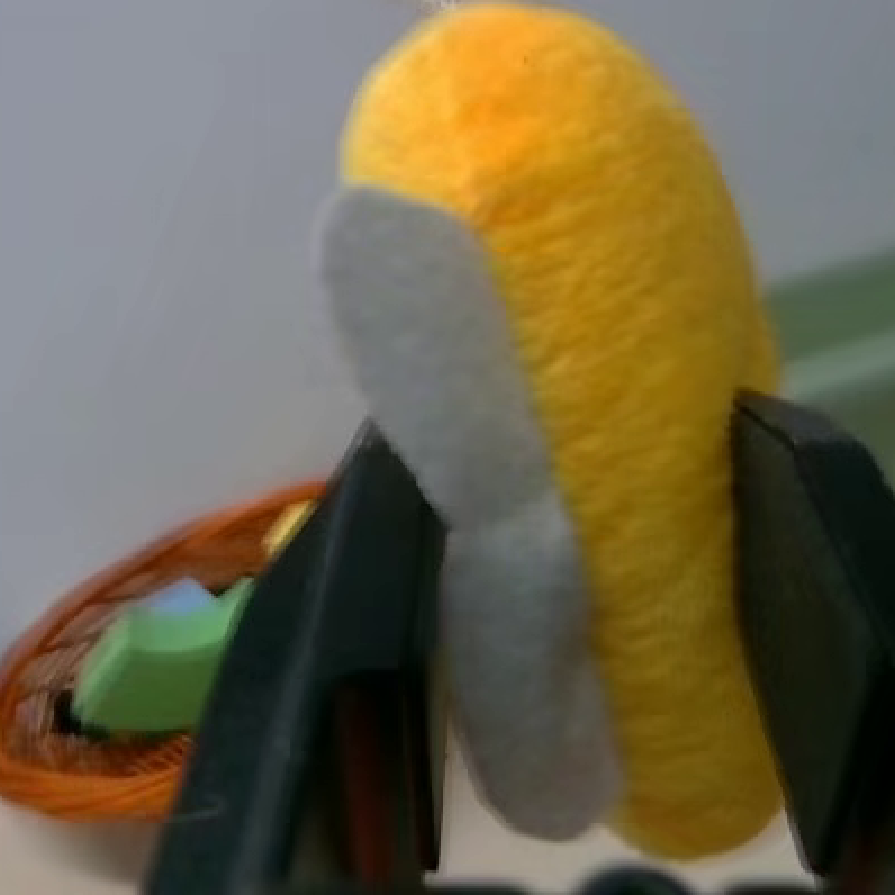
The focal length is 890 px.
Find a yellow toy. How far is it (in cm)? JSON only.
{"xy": [538, 270], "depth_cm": 8.1}
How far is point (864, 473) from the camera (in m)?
0.075
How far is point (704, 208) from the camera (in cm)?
9.3
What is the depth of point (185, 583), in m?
0.537
